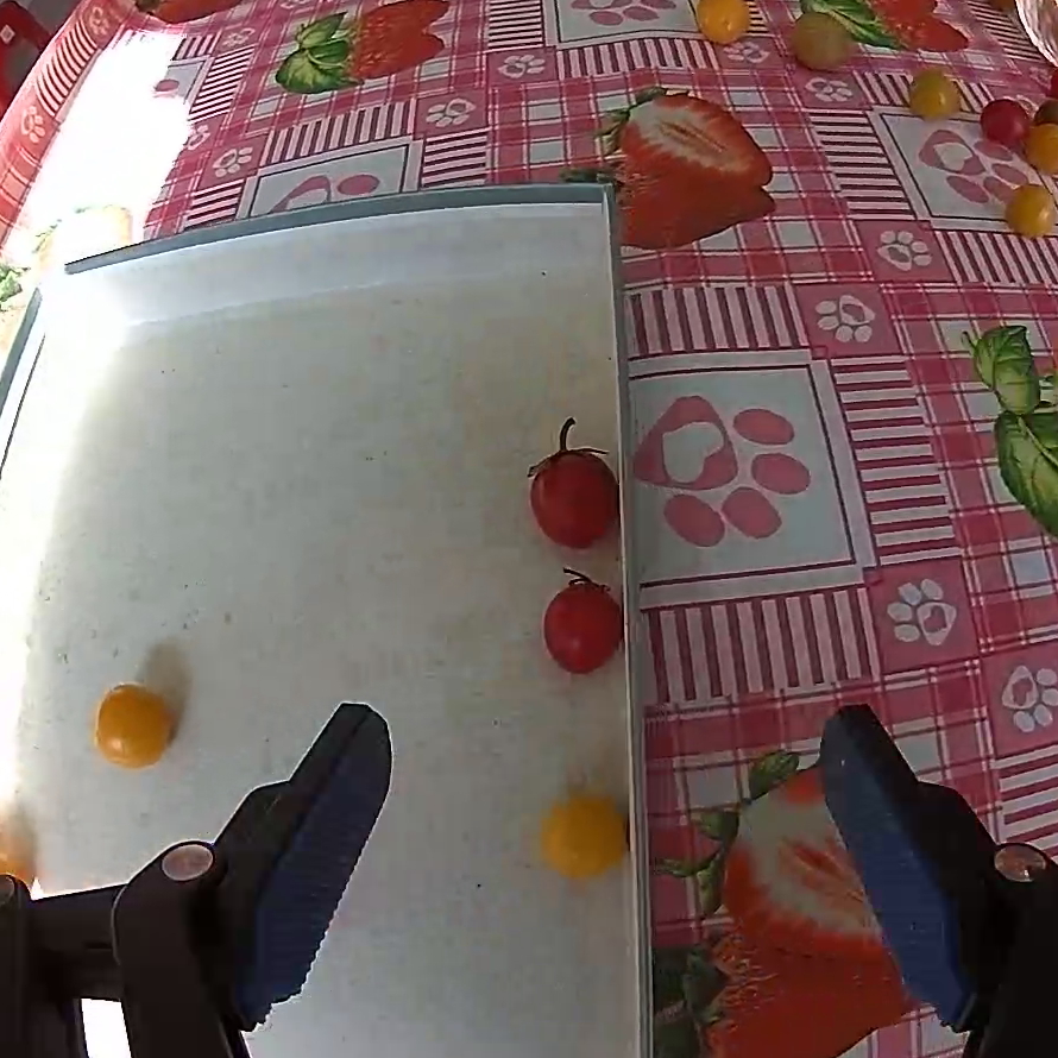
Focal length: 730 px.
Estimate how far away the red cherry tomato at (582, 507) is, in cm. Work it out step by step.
Real size: about 2.3 cm
Endpoints: (545, 459), (603, 534)
Size in pixels = sqrt((603 - 545)^2 + (534 - 459)^2) = 95 px
Distance from the camera = focal length * real size / size in pixels = 730 * 2.3 / 95 = 17.7 cm
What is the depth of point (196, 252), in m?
0.200
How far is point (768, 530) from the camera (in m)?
0.189
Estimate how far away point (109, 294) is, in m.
0.208
